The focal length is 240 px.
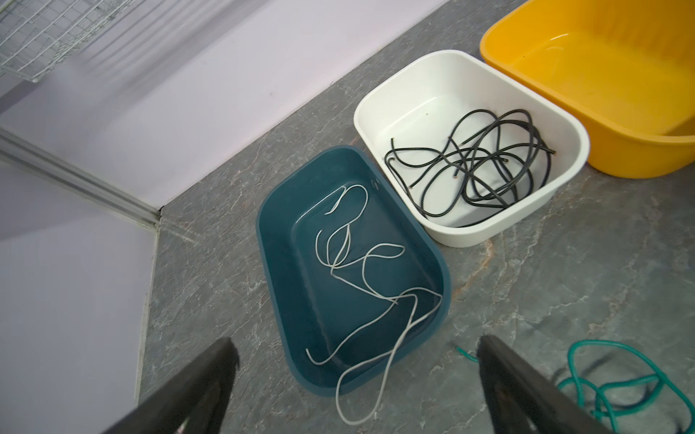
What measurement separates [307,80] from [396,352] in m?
0.52

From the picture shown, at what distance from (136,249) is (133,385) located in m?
0.25

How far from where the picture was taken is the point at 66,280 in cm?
40.3

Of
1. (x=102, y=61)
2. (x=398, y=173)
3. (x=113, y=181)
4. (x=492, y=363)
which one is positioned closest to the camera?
(x=492, y=363)

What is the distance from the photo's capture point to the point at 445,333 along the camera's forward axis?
240mm

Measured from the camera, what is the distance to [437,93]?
371mm

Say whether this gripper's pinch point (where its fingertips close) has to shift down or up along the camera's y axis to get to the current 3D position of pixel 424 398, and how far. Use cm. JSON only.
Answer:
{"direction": "down", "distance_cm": 10.7}

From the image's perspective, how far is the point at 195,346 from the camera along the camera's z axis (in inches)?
13.86

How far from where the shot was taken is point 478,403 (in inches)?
8.19

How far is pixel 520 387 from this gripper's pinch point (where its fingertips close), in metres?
0.06

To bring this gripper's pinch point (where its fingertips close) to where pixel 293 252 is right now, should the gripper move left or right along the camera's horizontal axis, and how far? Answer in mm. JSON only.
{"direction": "left", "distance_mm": 83}

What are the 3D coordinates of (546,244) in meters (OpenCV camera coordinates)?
(0.192, 0.028, 0.241)

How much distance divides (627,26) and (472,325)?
0.37 m

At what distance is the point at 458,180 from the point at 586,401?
8.44 inches

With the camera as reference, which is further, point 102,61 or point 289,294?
point 102,61

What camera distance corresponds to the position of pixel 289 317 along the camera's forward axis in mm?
256

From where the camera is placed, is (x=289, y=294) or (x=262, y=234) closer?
(x=289, y=294)

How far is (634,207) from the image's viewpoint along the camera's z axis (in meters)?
0.23

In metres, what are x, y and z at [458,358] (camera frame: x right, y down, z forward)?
(0.099, 0.126, 0.228)

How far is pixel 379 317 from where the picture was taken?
0.27 m

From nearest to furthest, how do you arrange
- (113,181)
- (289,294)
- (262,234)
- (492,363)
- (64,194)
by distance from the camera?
1. (492,363)
2. (289,294)
3. (262,234)
4. (64,194)
5. (113,181)

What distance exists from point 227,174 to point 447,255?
18.36 inches

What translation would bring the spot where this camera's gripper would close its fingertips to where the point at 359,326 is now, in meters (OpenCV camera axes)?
(0.010, 0.066, 0.176)

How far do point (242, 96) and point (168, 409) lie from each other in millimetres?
556

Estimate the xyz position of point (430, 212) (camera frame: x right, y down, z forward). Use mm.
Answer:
(96, -2, 300)

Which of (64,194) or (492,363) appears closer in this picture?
(492,363)

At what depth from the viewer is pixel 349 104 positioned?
46.9 cm
